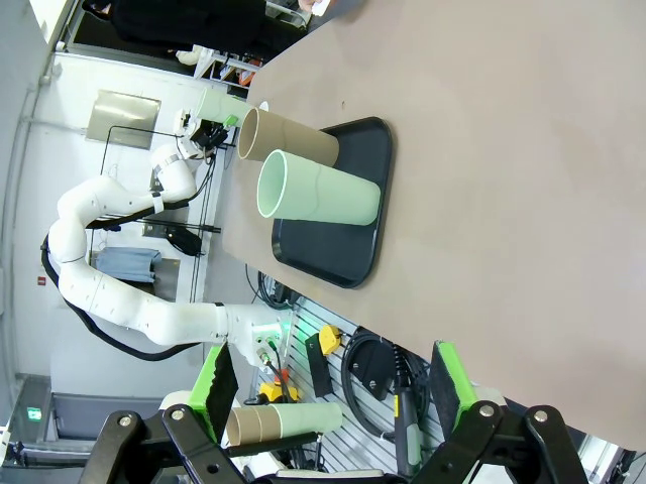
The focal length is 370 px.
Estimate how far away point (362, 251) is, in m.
0.54
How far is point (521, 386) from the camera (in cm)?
30.7
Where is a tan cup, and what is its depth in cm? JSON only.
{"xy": [267, 131], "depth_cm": 53.2}
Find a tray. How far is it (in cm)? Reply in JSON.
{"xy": [337, 252], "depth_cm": 59.3}
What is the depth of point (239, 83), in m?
3.15
